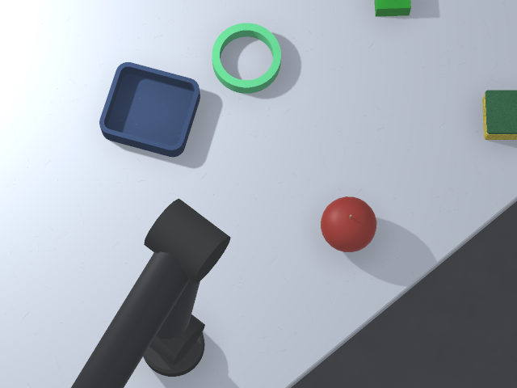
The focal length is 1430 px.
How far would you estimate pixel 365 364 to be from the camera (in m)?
2.52

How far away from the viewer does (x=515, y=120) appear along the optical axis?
6.491 ft

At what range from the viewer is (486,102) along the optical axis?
6.516 ft

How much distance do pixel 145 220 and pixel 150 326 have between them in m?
0.43

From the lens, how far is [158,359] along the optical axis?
1.88m

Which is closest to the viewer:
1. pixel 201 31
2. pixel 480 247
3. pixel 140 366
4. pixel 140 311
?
pixel 140 311

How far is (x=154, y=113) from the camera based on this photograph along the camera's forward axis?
6.604ft

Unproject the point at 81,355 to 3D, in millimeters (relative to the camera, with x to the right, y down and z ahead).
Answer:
(-237, 217, 1919)

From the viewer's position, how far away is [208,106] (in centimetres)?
201.9

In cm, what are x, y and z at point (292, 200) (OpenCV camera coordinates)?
(4.7, 0.8, 198.0)

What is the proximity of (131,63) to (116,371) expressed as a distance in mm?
591

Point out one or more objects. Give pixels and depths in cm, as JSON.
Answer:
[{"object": "tray", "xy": [149, 109], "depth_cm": 201.5}]

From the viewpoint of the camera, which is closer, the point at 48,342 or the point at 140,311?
the point at 140,311

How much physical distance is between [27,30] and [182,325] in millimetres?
558

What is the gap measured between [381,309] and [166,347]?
329 millimetres

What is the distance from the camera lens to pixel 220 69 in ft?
6.59

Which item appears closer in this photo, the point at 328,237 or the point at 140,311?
the point at 140,311

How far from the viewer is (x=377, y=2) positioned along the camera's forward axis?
2.03 meters
